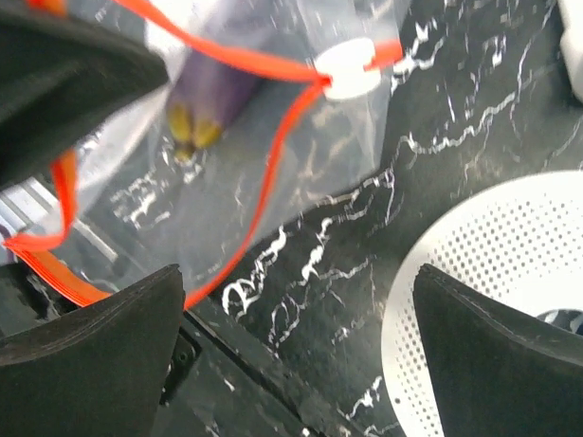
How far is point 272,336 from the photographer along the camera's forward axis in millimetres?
343

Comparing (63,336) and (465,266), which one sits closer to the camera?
(63,336)

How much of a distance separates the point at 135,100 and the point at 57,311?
0.200m

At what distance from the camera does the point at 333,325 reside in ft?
1.062

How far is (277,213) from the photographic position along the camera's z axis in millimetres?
342

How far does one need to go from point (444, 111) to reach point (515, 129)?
5.0cm

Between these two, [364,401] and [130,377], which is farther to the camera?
[364,401]

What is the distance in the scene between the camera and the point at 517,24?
278mm

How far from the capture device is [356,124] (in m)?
0.317

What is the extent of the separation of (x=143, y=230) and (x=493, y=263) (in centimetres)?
30.3

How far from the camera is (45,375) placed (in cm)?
7.0

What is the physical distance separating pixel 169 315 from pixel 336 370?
222 mm

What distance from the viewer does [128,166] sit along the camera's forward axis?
395mm

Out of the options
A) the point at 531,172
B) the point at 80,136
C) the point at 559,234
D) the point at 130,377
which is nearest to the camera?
the point at 130,377

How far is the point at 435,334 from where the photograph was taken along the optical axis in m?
0.122

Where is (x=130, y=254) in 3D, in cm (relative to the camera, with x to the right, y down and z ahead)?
(-15.4, 3.5, 39.8)

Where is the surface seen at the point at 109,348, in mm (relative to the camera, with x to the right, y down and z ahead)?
(-41, 29, 92)

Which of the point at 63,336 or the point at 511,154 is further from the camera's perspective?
the point at 511,154

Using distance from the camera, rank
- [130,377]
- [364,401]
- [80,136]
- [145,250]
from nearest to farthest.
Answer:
[130,377] → [80,136] → [364,401] → [145,250]

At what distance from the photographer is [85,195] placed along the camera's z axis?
1.359 ft

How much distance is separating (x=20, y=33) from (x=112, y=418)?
0.374 feet

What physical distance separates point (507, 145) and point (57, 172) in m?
0.270

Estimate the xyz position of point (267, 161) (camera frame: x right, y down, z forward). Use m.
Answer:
(-0.019, -0.047, 0.342)
